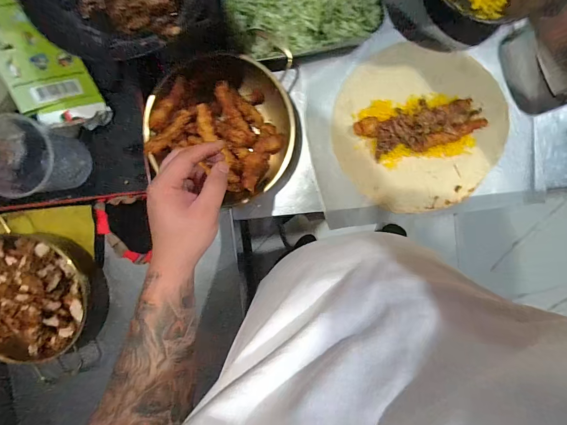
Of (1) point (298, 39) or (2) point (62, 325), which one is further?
(2) point (62, 325)

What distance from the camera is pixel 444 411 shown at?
0.173 meters

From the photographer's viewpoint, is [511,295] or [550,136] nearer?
[550,136]

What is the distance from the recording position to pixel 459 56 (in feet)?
1.581

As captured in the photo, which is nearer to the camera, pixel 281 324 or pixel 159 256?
pixel 281 324

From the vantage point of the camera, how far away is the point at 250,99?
0.503 meters

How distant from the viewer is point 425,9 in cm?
48.3

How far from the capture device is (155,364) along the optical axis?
1.028 ft

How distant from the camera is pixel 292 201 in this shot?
62.9 centimetres

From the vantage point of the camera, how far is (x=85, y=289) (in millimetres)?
535

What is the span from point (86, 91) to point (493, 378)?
0.620 metres

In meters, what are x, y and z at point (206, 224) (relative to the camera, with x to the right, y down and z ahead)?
(-0.079, 0.012, 0.321)

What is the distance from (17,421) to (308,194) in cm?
66.4

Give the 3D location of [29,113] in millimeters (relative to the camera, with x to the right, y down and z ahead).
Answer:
(-378, -147, 464)

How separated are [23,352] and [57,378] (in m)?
0.073

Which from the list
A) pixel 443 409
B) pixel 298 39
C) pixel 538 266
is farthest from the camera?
pixel 538 266

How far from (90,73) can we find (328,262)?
1.593 ft

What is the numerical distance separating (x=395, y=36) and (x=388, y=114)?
0.125 metres

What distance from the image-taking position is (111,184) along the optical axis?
0.573 metres

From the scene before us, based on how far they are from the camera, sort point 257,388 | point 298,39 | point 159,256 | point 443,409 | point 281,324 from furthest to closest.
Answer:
point 298,39 > point 159,256 > point 281,324 > point 257,388 > point 443,409

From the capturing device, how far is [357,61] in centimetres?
50.1

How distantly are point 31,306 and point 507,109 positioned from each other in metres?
0.837

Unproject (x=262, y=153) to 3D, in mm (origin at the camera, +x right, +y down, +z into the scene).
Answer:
(-33, -93, 495)
